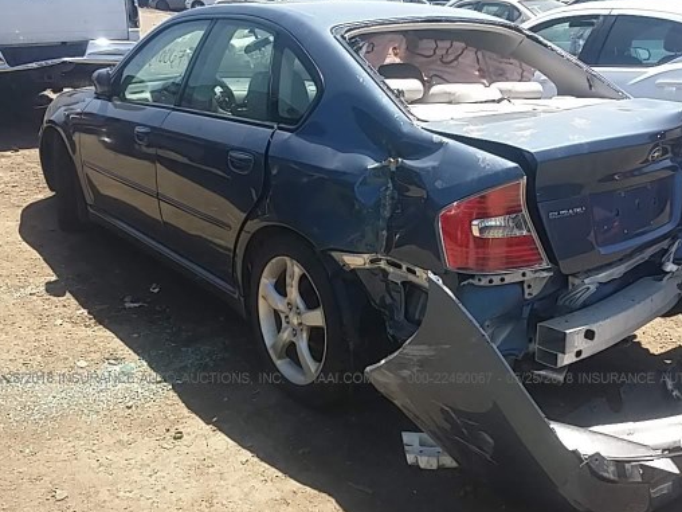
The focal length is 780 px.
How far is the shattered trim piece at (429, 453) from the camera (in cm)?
263.1
